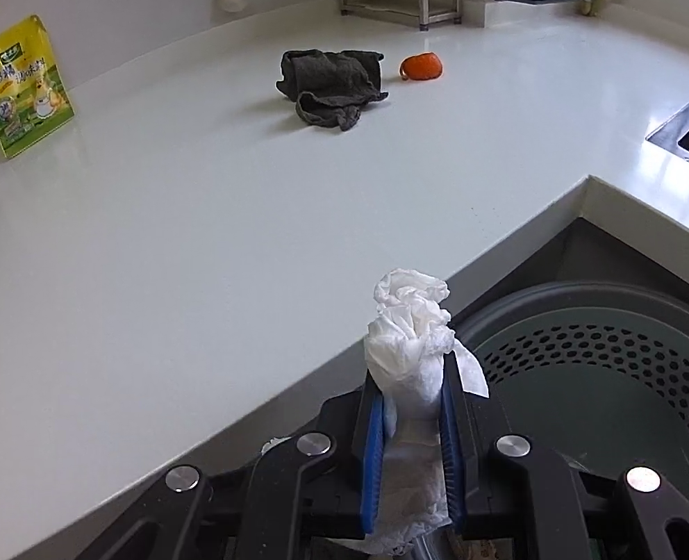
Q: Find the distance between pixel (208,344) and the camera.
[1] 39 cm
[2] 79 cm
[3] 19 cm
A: [3]
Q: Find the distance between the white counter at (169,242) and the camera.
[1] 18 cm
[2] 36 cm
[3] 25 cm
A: [3]
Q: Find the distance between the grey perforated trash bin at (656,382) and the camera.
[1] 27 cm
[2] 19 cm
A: [1]
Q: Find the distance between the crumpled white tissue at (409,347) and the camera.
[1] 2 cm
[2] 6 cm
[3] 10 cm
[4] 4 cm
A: [3]
